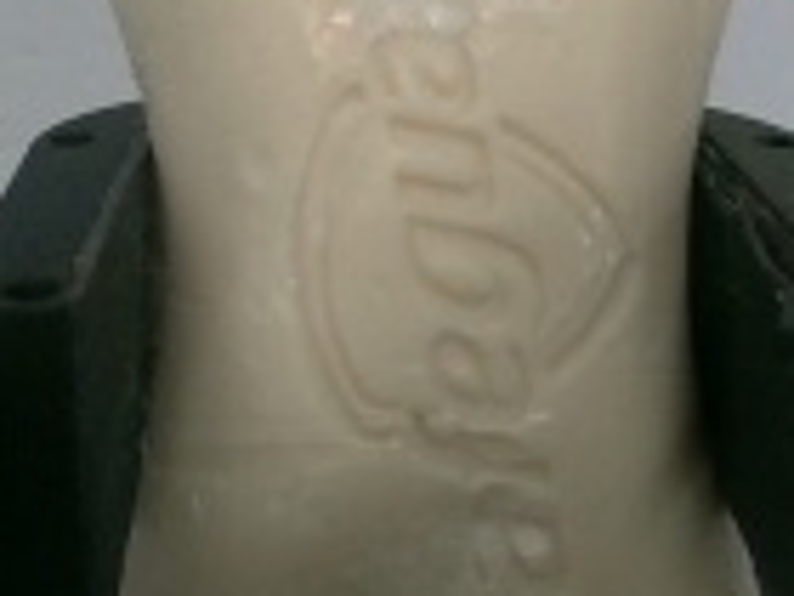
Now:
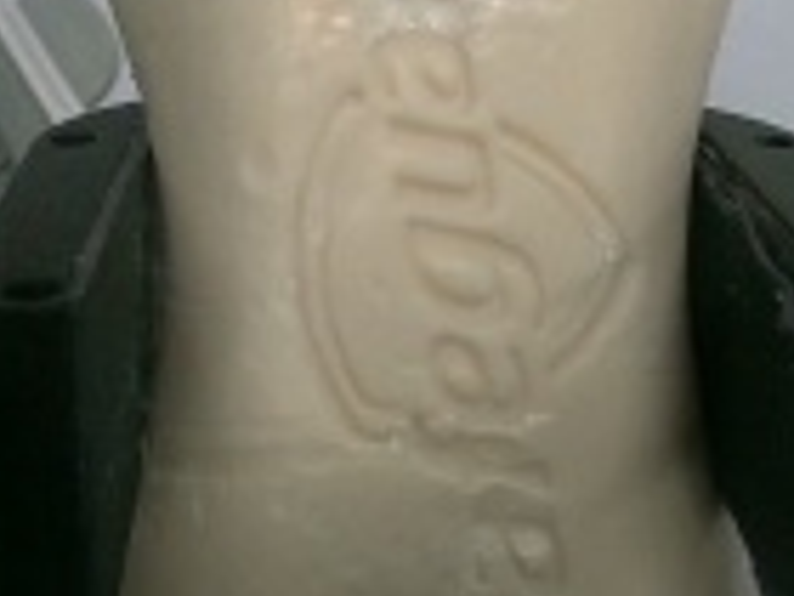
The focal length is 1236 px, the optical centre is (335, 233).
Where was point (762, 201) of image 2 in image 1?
on the gripper
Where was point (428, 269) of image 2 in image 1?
moved
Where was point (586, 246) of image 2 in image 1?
moved
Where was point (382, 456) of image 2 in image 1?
moved
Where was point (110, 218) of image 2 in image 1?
on the gripper
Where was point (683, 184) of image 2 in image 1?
on the gripper
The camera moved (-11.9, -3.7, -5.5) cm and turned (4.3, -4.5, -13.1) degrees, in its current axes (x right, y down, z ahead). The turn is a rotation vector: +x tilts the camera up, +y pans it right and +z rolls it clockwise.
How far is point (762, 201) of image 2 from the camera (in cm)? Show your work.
Same point in image 1: it moves with the camera, so can't triangulate
Estimated depth ~ 9.1 cm
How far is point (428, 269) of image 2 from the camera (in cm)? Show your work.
Same point in image 1: it moved, so can't triangulate
Estimated depth ~ 8.8 cm
